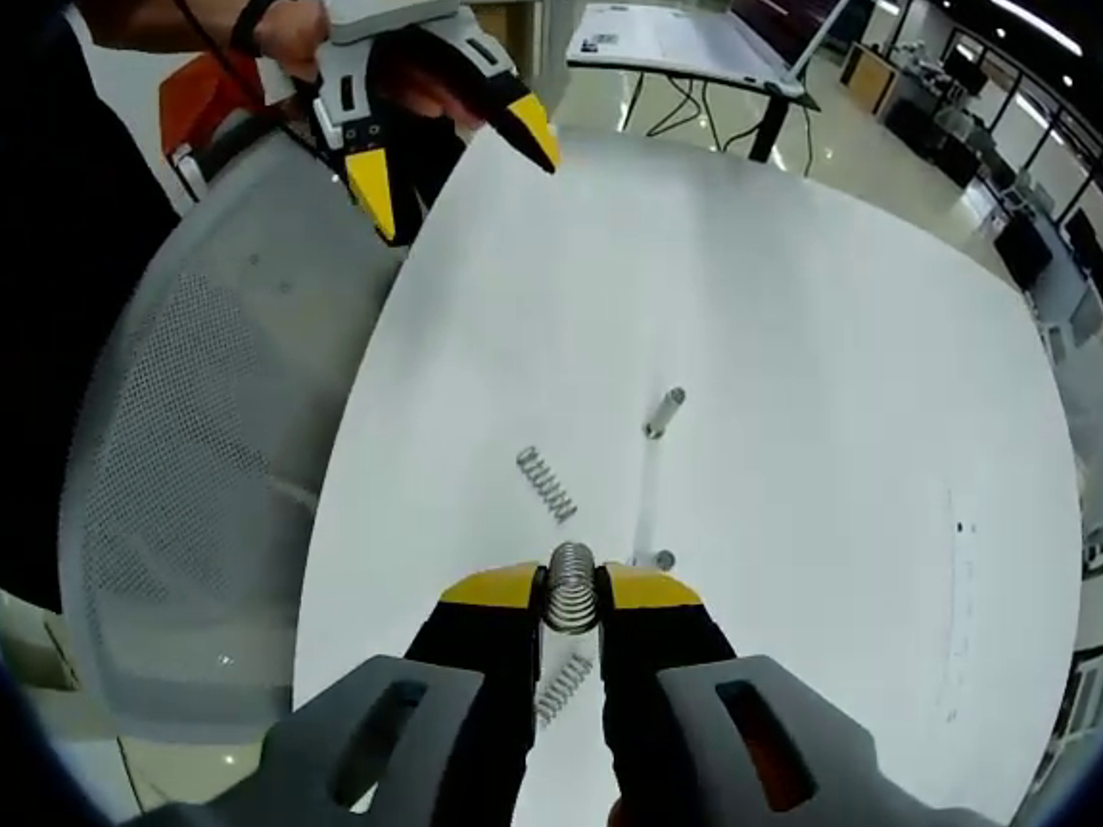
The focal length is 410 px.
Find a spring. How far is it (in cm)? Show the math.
Location: (536, 469)
Endpoints: (524, 452), (568, 516)
Size in pixels = √((568 − 524)² + (516 − 452)²) = 78 px
True size ≈ 5.2 cm
Distance = focal length × true size / size in pixels = 410 × 5.2 / 78 = 27.3 cm
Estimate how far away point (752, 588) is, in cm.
23.3
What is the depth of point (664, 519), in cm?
25.5
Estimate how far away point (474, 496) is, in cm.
25.7
